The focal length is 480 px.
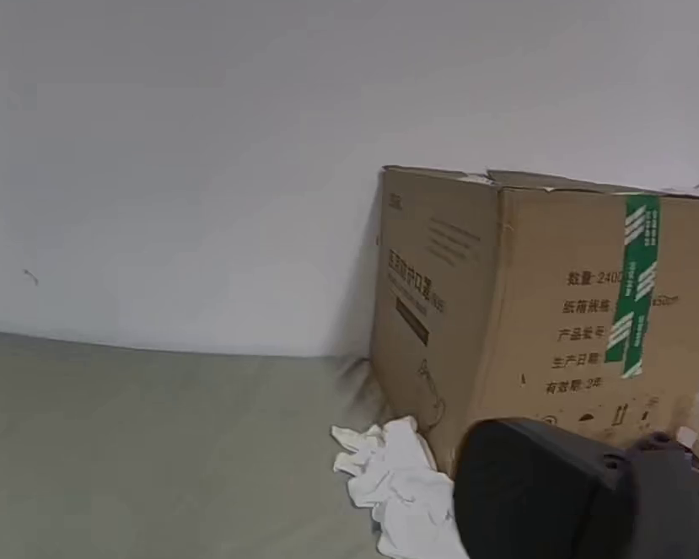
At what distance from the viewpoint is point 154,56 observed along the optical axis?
1010 millimetres

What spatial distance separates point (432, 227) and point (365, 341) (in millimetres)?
517

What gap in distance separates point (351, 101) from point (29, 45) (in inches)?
33.86

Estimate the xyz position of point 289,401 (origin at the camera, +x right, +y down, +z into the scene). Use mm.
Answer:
(-118, 264, 1021)

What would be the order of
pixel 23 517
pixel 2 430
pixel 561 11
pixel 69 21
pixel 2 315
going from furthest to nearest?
pixel 561 11
pixel 2 315
pixel 69 21
pixel 2 430
pixel 23 517

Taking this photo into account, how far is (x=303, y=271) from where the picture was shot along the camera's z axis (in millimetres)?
1226

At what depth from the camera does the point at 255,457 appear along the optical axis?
2.658 feet

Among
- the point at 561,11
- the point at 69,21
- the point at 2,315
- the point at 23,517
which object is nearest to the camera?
the point at 23,517

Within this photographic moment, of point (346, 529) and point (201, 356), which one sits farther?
point (201, 356)

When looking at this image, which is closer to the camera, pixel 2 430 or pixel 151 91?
pixel 2 430

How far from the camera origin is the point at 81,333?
3.786 ft

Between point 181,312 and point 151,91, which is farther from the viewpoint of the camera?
point 181,312

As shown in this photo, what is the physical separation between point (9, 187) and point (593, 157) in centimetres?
165.8

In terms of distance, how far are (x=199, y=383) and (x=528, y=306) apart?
72.0 cm

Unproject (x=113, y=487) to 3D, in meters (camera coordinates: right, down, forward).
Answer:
(-0.340, 0.342, 0.651)

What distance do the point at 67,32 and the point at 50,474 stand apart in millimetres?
1035

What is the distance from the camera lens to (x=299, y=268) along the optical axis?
1.22 metres

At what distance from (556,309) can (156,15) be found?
107.3 centimetres

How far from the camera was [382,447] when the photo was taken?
0.83m

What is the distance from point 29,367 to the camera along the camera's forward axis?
95.0 centimetres

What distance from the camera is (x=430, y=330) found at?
873 millimetres

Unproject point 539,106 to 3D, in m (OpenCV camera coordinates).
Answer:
(0.554, -0.444, 1.247)

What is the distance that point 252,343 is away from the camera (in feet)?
4.10
